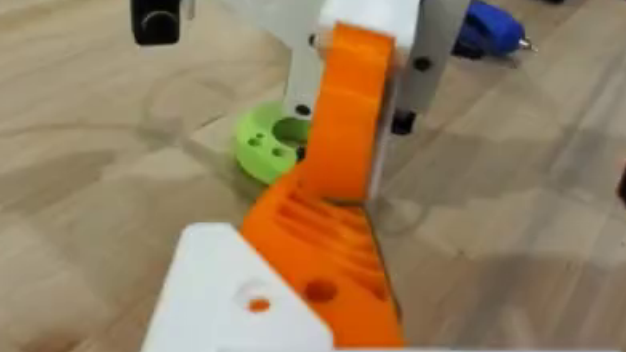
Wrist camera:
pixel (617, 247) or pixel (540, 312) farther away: pixel (617, 247)
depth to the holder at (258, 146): 412 mm
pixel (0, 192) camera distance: 371 mm
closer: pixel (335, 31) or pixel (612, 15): pixel (335, 31)
